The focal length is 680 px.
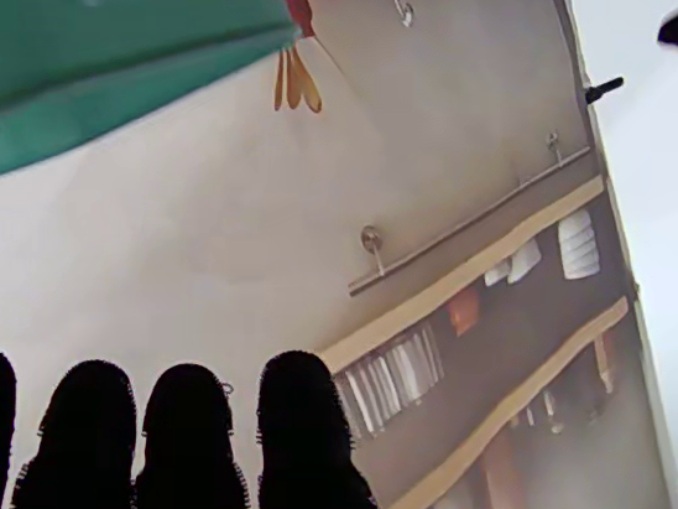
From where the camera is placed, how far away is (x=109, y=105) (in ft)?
1.259

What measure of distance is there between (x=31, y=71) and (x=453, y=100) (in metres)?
0.796

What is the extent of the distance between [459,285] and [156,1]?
749 millimetres

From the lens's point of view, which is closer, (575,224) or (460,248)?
(460,248)

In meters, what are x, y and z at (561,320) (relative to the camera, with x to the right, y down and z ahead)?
(0.324, 0.103, 1.108)

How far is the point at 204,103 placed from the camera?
0.681 metres

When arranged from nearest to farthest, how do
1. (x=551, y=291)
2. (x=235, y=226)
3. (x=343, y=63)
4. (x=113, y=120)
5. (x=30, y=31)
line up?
1. (x=30, y=31)
2. (x=113, y=120)
3. (x=235, y=226)
4. (x=343, y=63)
5. (x=551, y=291)

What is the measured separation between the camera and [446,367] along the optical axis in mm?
891

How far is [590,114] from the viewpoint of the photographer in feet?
3.895

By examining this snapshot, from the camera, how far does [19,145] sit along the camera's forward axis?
40.8 cm

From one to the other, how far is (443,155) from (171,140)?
15.30 inches

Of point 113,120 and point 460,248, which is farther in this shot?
point 460,248

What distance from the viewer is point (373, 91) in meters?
0.832

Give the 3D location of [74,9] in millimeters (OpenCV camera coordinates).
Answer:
(-75, -70, 188)

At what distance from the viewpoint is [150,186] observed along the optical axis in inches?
24.78

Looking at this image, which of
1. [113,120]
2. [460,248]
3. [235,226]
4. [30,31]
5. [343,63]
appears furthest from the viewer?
[460,248]

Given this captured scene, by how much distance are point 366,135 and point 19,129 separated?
0.475 m

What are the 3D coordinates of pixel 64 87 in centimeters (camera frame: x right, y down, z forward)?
(-7.7, -4.8, 18.5)

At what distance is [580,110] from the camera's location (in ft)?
3.800

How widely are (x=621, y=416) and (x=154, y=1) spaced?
1.207 metres

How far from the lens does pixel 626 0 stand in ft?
4.555

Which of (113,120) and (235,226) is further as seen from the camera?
(235,226)

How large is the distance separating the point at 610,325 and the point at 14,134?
3.470ft
